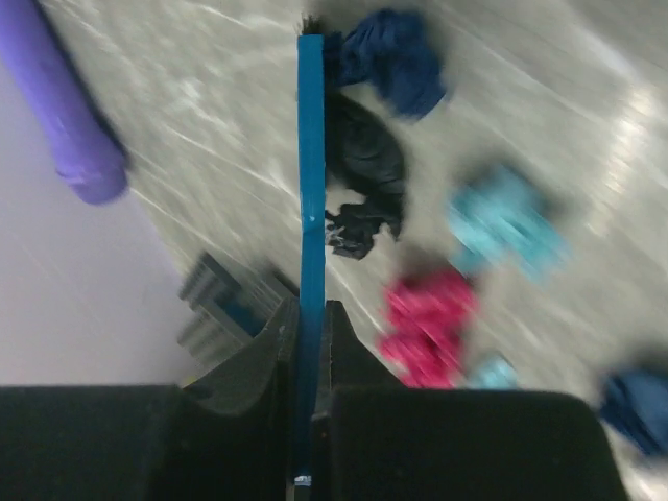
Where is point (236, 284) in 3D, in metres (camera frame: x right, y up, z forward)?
(-0.084, -0.029, 0.389)

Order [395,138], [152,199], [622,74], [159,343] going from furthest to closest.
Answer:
[159,343] → [152,199] → [395,138] → [622,74]

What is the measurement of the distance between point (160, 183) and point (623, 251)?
0.325m

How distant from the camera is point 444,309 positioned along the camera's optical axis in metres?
0.226

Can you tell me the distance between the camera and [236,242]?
1.176ft

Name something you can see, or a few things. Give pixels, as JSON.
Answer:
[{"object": "thin blue blade", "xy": [310, 157]}]

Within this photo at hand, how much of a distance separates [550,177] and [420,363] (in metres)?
0.133

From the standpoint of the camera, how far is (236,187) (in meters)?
0.302

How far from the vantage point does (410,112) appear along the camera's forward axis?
16.1 centimetres

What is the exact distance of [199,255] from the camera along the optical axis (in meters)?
0.417

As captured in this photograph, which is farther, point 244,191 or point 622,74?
point 244,191

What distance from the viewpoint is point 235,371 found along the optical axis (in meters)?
0.084

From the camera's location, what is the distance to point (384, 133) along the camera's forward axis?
7.58 inches

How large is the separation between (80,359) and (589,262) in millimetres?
446

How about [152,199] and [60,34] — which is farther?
[152,199]

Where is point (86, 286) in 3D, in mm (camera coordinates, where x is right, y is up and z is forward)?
(-229, -33, 415)

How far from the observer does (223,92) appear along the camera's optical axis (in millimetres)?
243

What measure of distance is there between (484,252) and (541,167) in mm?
38
